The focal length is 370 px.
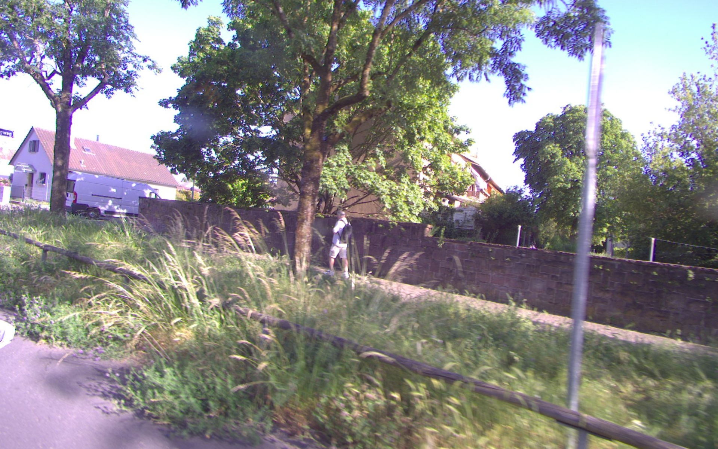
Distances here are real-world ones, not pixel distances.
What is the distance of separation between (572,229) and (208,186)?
42039 millimetres

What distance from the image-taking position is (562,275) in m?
7.94

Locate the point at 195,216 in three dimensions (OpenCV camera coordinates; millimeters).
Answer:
(-6516, -690, 14572)

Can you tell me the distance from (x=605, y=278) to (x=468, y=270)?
280 centimetres

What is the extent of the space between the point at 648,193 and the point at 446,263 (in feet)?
49.0

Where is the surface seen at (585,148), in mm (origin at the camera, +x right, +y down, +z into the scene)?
(1224, -451, 2005)

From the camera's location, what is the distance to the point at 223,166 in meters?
14.8

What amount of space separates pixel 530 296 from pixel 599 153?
643 cm

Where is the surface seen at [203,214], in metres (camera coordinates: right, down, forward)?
(-6.07, -0.74, 14.30)

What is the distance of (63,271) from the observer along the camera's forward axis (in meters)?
5.37

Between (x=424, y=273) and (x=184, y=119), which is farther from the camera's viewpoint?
(x=184, y=119)

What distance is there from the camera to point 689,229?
53.7 feet

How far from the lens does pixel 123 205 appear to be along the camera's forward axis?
21.6 meters

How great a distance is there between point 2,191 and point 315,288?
3065 centimetres

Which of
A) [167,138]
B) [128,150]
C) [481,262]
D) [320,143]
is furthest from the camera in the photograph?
[128,150]

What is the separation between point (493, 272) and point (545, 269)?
1103mm

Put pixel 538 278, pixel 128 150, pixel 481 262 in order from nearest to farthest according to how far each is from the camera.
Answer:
pixel 538 278, pixel 481 262, pixel 128 150

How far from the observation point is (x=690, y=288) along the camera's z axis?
6852 millimetres

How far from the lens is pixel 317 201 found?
20.7 ft

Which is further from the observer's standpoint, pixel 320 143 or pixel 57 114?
pixel 57 114

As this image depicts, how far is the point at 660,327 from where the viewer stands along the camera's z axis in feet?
23.1

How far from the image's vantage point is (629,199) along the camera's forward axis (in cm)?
1867

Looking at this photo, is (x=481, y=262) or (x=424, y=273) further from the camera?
(x=424, y=273)
